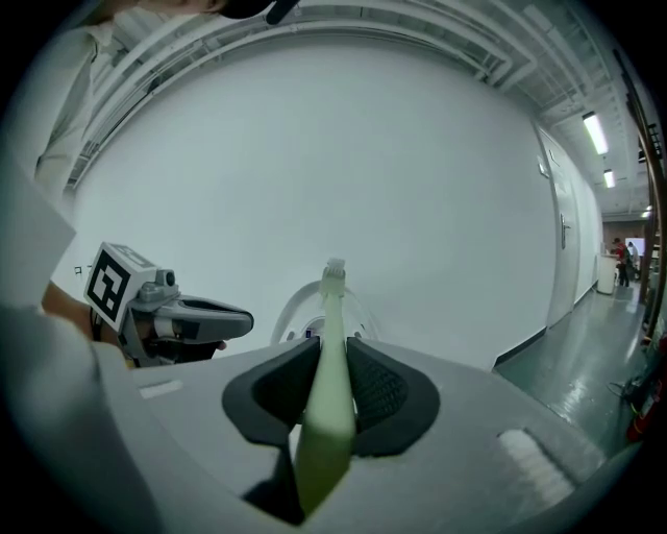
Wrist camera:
> What's the depth to the spot at (393, 201)? Use a full sentence.
Relative to the camera, the spot at (393, 201) sits at a depth of 58.1 cm.
> Camera distance of the spot at (280, 121)? Use a full sentence.
Along the camera's viewing axis, the spot at (280, 121) is 54.6 cm out.
> what's the real distance the spot at (348, 330) to the spot at (393, 201)
Use a full sentence.
The segment joining the spot at (348, 330) and the spot at (393, 201) has a length of 50.6 cm.
> How far is the spot at (306, 180) from me, looking through this camera? Use a full sentence.
From the viewpoint of this photo, the spot at (306, 180) is 56.8 cm away.
> Work out how far the spot at (289, 278) is from the camera's viewpoint. Use a full sentence.
Seen from the camera, the spot at (289, 278) lies at a depth of 59.5 cm.
> How far back from the lens is the spot at (381, 214)? Use a full sentence.
Measured from the camera, the spot at (381, 214) is 58.4 cm away.
> Q: distance between the spot at (331, 251) and the spot at (381, 214)? Use a full sentence.
Going straight from the spot at (331, 251) to the spot at (381, 214) covers 24.3 cm.
